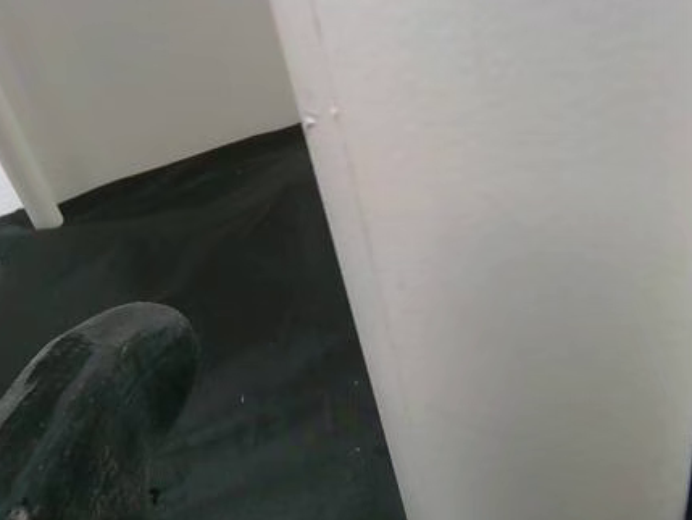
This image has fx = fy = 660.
depth at pixel 75,373:
7 centimetres.
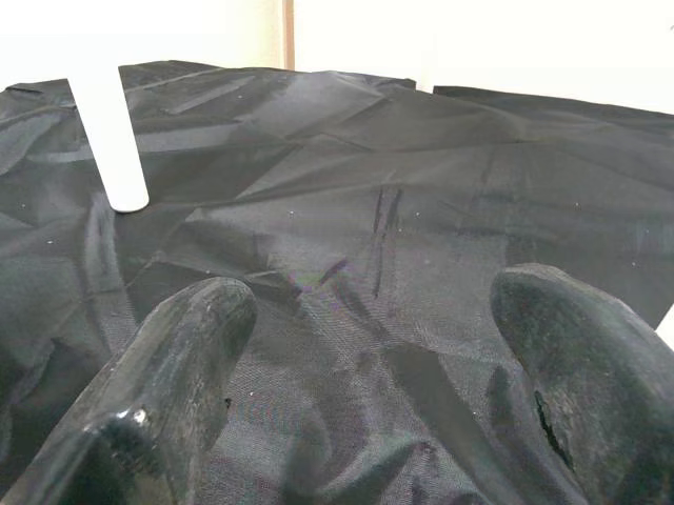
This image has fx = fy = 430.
depth at pixel 353,337:
20 centimetres.
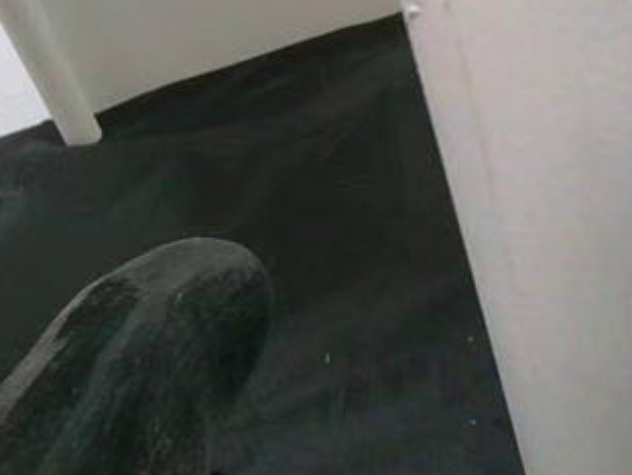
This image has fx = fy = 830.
depth at pixel 574,319:
6 centimetres.
